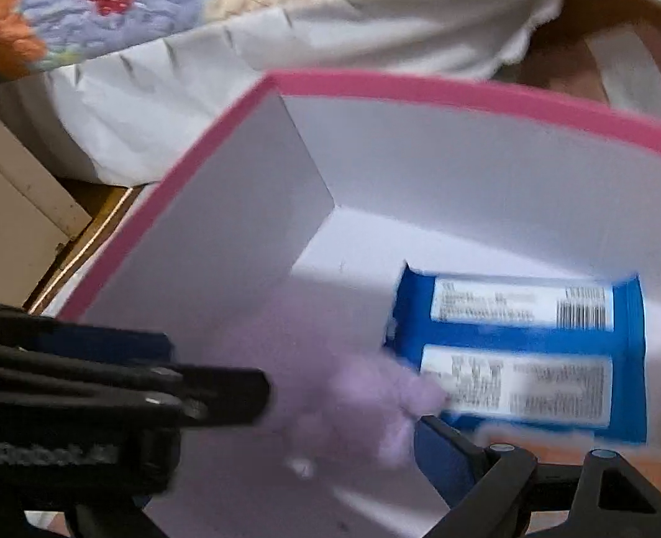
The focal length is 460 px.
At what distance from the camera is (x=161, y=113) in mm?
356

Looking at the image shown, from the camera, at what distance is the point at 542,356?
187 millimetres

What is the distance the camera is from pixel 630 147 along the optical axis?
0.470 ft

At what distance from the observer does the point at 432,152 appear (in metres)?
0.213

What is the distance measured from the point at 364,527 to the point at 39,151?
1.567 ft

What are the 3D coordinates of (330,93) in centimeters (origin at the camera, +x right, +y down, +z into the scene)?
(0.1, -8.7, 21.7)

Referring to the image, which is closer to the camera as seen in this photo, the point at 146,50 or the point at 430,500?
the point at 430,500

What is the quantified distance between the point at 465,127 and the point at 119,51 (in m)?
0.290

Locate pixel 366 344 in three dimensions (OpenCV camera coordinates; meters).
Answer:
(0.019, 0.039, 0.239)

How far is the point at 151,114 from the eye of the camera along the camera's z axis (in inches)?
14.05

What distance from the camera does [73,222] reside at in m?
0.405

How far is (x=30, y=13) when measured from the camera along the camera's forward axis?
28.6cm

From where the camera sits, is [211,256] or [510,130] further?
[211,256]

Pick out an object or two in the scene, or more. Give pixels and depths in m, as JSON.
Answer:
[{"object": "blue packet", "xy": [519, 349], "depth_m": 0.193}]

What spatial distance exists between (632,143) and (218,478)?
0.243 meters

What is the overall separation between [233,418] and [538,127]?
15.5 cm

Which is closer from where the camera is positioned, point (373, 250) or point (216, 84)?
point (373, 250)

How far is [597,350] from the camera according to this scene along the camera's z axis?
0.177 m
